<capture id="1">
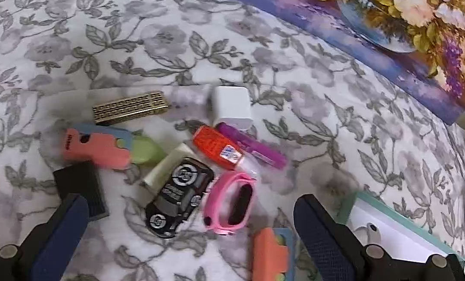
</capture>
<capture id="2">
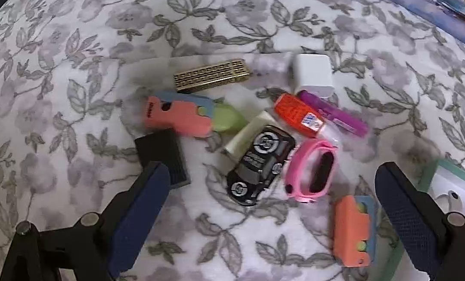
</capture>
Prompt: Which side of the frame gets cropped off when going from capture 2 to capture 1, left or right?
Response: left

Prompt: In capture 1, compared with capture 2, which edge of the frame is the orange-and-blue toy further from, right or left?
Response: right

